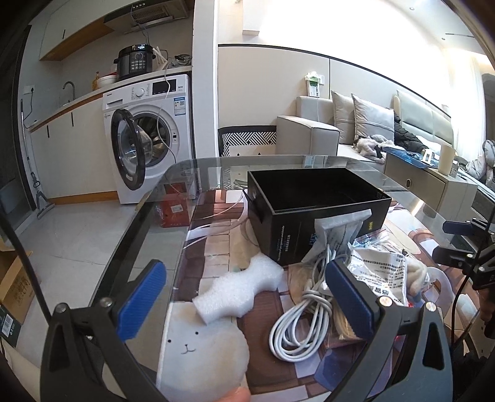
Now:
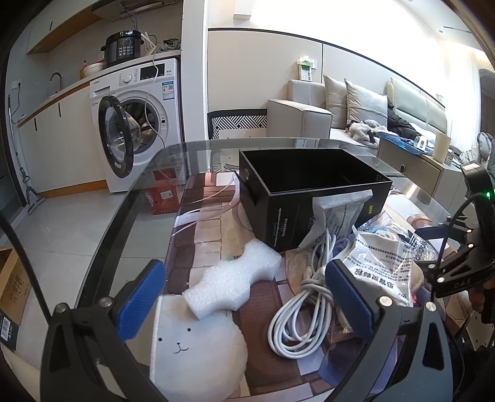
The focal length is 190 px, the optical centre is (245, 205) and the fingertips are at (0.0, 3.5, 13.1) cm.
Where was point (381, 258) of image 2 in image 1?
[376, 269]
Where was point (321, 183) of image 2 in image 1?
[324, 202]
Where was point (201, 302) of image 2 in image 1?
[209, 308]
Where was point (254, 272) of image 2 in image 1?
[258, 283]
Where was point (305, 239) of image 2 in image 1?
[307, 254]
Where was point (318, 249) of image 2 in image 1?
[319, 263]
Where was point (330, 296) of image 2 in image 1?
[328, 306]
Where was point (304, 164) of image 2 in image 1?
[308, 184]
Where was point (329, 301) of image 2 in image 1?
[327, 310]
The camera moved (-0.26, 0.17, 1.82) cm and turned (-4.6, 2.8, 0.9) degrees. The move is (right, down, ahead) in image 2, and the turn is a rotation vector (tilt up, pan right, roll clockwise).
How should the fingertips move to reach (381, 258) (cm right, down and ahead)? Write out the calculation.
Same point in image 1: (376, 269)
Lens distortion: noticeable, but triangulation still works here
Without the rotation = (376, 269) rotated by (4.6, -2.8, -0.9) degrees = (361, 249)
Shift in x = 361 - 381 = -20 px
Pixels from centre = 361 - 245 = 116 px
Depth = (focal length * move right - pixels from centre * move ahead) / shift = (190 * (-0.26) - 116 * 1.82) / (-20) = (-49.4 - 211.12) / (-20) = -260.52 / (-20) = 13.0 cm
Right of the camera ≈ 11.9 cm
Down from the camera ≈ 4.6 cm
From the fingertips = (right, down, depth) - fingertips = (11.9, 4.6, 13.0) - (0.0, 3.5, 13.1) = (11.9, 1.1, -0.1) cm
Would the fingertips close on that exact spot? no
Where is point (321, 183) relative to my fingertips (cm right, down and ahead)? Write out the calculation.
Same point in image 1: (324, 202)
Lens distortion: small
Without the rotation = (324, 202) rotated by (4.6, -2.8, -0.9) degrees = (313, 186)
Shift in x = 313 - 321 = -8 px, too small to triangulate
Estimated depth ≈ 28.9 cm
Right of the camera ≈ 12.3 cm
Down from the camera ≈ -3.5 cm
From the fingertips = (right, down, depth) - fingertips = (12.3, -3.5, 28.9) - (0.0, 3.5, 13.1) = (12.3, -7.0, 15.8) cm
Would the fingertips close on that exact spot? no
